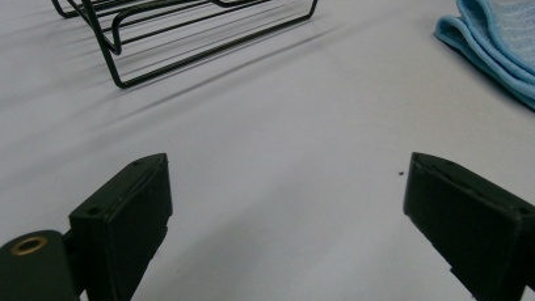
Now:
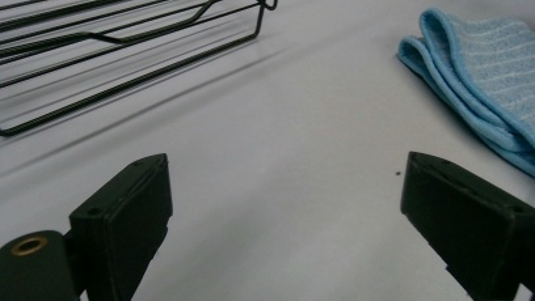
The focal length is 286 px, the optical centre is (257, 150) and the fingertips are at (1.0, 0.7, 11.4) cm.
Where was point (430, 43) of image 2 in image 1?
[468, 19]
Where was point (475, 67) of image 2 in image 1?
[510, 39]
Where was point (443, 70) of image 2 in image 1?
[482, 40]
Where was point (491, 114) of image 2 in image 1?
[529, 75]
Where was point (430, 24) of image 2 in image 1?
[466, 3]
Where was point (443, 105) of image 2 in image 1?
[481, 73]
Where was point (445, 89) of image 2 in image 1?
[484, 57]
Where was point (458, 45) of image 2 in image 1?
[494, 19]
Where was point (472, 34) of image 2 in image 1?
[503, 14]
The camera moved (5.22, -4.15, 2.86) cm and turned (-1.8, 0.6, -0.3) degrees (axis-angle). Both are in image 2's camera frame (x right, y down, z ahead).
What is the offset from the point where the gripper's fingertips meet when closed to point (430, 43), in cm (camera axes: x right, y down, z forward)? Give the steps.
In image 1: (468, 19)
Lens distortion: small
Corrected for the turn = (468, 19) rotated by (1.8, -0.6, 0.3) degrees = (467, 10)
Shift in x = 467 - 430 = 37 px
Pixels from centre = 467 - 257 = 210 px
Depth = (focal length · move right - pixels from centre · move ahead) / shift = (286 · 5.22 - 210 · 2.86) / 37 = (1492.92 - 600.6) / 37 = 892.32 / 37 = 24.1 cm
Right of the camera ≈ 14.8 cm
Down from the camera ≈ -9.1 cm
Offset = (right, down, depth) - fingertips = (14.8, -9.1, 24.1) - (1.0, 0.7, 11.4) = (13.8, -9.8, 12.7) cm
Between the fingers? no
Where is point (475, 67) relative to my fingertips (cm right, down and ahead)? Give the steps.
In image 1: (510, 39)
Lens distortion: small
Corrected for the turn = (510, 39) rotated by (1.8, -0.6, 0.3) degrees = (508, 31)
Shift in y = 31 - 67 = -36 px
Pixels from centre = 31 - 150 = -119 px
Depth = (focal length · move down - pixels from centre · move ahead) / shift = (286 · (-4.15) - (-119) · 2.86) / (-36) = (-1186.9 - (-340.34)) / (-36) = -846.56 / (-36) = 23.5 cm
Right of the camera ≈ 18.1 cm
Down from the camera ≈ -7.0 cm
Offset = (right, down, depth) - fingertips = (18.1, -7.0, 23.5) - (1.0, 0.7, 11.4) = (17.1, -7.7, 12.1) cm
Between the fingers? no
